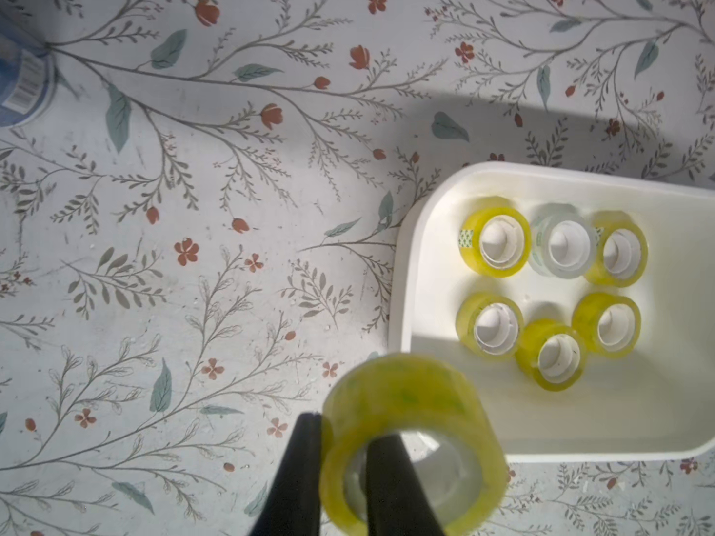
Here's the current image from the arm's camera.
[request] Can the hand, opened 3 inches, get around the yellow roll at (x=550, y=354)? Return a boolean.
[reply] true
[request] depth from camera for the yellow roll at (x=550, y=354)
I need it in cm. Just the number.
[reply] 26.7
